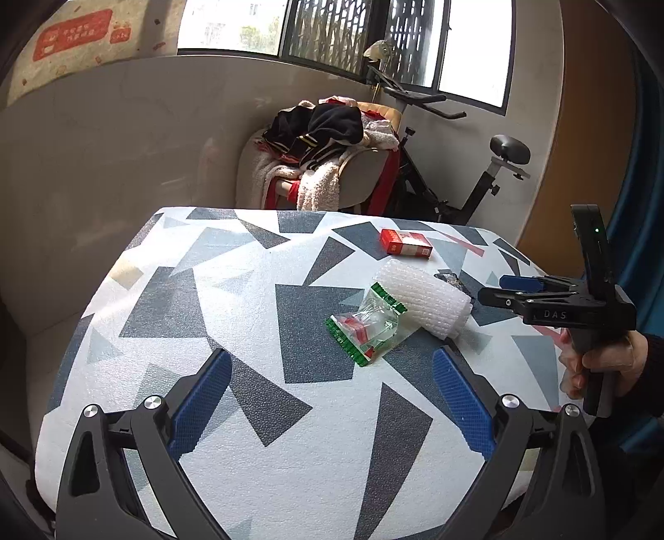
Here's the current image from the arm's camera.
Report the depth value at the wrapper near (365, 322).
1. 279 mm
2. 181 mm

1.

How far from the camera would you say the foam sleeve near (423, 299) is?
1. 546 mm
2. 286 mm
3. 1042 mm

2.

In terms of distance to the camera, which is greater: the spot at (264, 230) or the spot at (195, 357)?
1. the spot at (195, 357)
2. the spot at (264, 230)

2.

Could you estimate how far the exercise bike near (475, 201) is from the camera?
1. 493 mm
2. 1018 mm
3. 2104 mm
4. 238 mm

2.

how far the patterned table near (208, 291) from the foam sleeve near (423, 299)
1. 265 mm
2. 565 mm

1.

